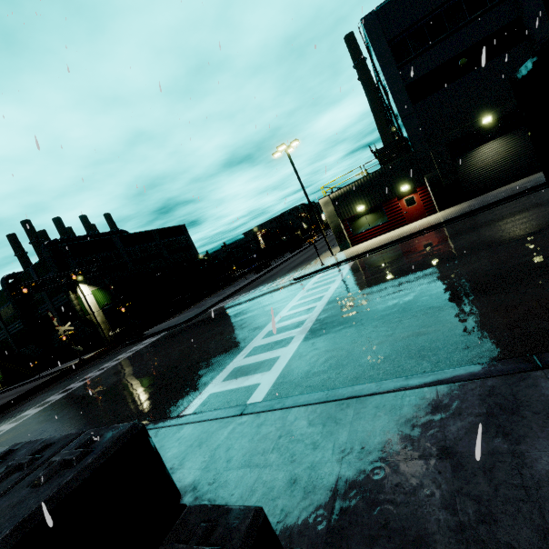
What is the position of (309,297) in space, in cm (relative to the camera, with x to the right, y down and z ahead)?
(181, 119, 1487)

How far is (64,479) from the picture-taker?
2.43 m

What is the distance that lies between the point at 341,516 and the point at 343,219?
23.5 metres

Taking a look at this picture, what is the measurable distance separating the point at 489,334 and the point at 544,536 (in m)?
3.76

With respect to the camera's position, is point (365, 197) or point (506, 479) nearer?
point (506, 479)

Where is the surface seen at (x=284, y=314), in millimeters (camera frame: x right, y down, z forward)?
(519, 1883, 13860)

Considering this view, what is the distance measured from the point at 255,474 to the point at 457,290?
6.70 m

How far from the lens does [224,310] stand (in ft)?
80.6

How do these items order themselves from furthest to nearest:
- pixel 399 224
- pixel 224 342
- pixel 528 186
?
pixel 399 224 > pixel 528 186 > pixel 224 342

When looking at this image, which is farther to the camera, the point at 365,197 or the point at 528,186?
the point at 365,197

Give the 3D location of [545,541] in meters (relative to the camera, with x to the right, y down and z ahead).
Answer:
(2.03, 2.00, 2.15)

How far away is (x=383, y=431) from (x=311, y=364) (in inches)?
140

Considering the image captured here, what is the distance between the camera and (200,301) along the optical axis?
45.3 meters

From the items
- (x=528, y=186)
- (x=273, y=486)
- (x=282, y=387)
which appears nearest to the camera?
(x=273, y=486)

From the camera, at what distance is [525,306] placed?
557 centimetres

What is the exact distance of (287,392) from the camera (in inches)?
260

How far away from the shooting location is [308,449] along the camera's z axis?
420cm

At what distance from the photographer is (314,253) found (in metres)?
40.4

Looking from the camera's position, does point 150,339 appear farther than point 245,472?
Yes

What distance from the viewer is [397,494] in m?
3.00

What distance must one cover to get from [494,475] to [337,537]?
1.62 meters

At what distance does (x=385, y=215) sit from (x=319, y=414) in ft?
71.0

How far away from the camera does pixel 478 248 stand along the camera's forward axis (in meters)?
10.2
